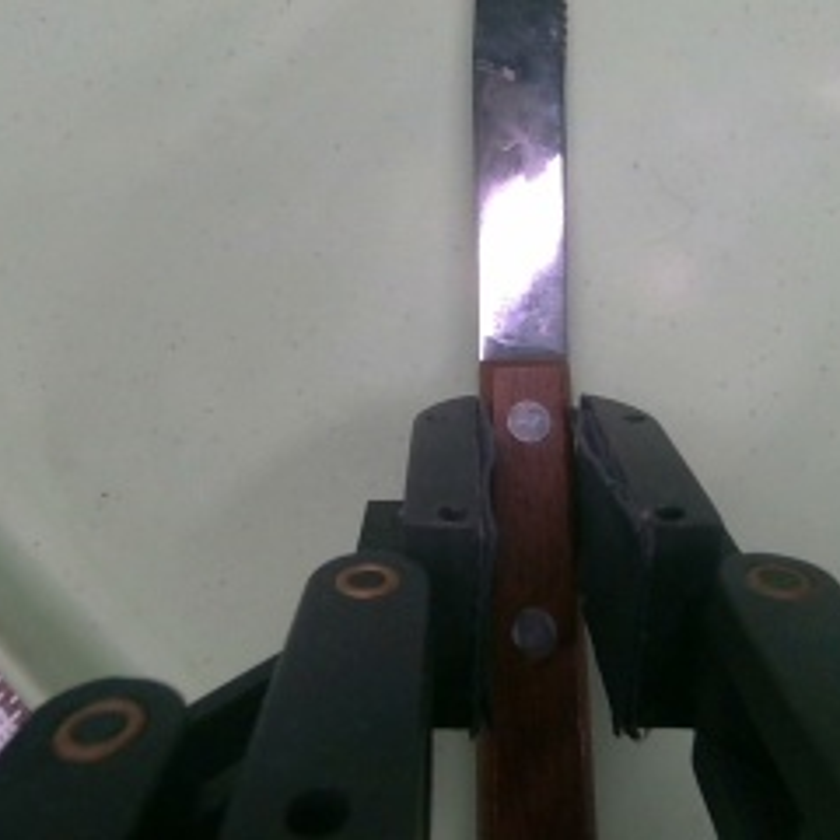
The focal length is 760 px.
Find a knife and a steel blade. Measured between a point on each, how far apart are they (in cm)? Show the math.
Knife: at (537, 733), depth ≈ 8.6 cm
Steel blade: at (537, 68), depth ≈ 10.4 cm
Gap across the image ≈ 8.4 cm
Depth gap = 10.4 - 8.6 = 1.8 cm
Distance = √(gap across the image² + depth gap²) = √(8.4² + 1.8²) = 8.6 cm
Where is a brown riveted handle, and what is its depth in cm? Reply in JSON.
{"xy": [537, 803], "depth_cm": 8.4}
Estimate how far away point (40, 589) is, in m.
0.110
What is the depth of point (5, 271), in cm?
12.1
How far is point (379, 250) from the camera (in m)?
0.121
